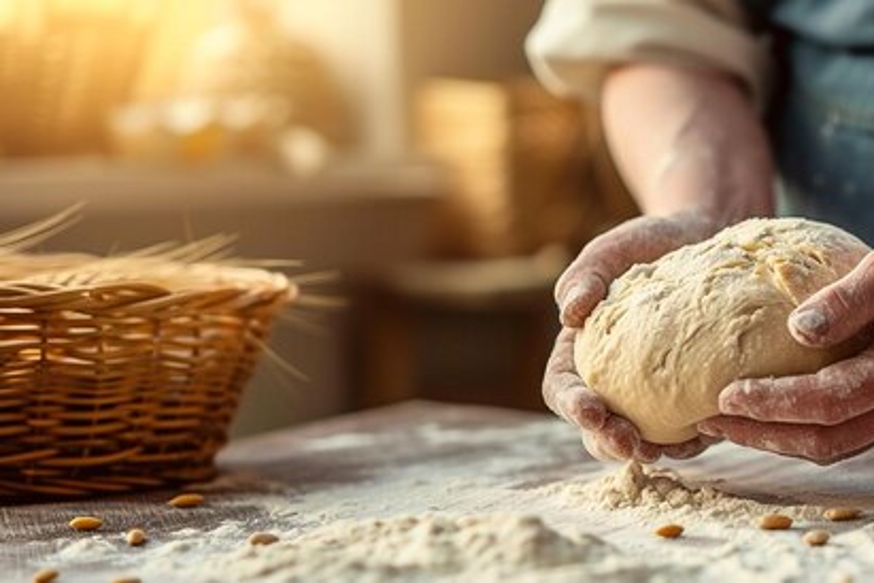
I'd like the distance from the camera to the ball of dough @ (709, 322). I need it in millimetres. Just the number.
1323
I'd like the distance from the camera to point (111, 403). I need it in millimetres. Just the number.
1413
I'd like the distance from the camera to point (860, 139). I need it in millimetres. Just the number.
1642
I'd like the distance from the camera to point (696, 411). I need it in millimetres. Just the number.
1321
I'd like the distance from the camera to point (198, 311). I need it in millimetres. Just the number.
1427
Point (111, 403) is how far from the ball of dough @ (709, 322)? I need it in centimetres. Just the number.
35.1
